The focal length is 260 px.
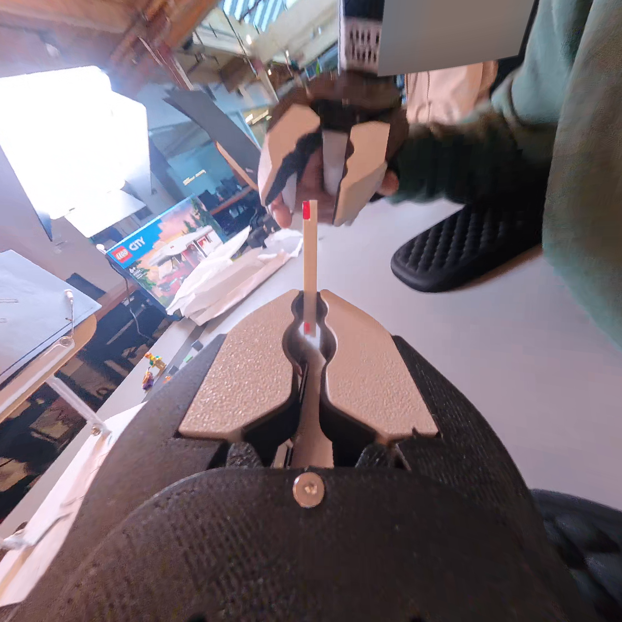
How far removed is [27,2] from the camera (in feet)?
8.46

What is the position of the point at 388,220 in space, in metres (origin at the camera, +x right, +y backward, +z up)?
(0.153, -0.515, 0.178)

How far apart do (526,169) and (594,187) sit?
152 millimetres

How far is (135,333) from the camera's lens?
2.09 metres

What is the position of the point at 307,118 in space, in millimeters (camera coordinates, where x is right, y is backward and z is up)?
(-3, -187, 138)

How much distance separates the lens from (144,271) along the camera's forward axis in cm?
63.8

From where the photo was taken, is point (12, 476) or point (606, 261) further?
point (12, 476)

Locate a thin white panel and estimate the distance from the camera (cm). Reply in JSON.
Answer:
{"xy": [309, 256], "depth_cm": 12.4}

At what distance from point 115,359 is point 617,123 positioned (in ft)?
5.99

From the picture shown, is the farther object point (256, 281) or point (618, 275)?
point (256, 281)

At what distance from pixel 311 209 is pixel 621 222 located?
0.639 feet

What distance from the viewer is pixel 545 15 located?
0.22 metres

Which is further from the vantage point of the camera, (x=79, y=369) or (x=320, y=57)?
(x=320, y=57)

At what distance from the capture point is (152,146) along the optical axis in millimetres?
4791

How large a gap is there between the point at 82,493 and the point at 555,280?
57.7 cm

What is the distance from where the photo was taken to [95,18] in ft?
10.35

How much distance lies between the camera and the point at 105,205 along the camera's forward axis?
0.66m

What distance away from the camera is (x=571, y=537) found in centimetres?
11.8
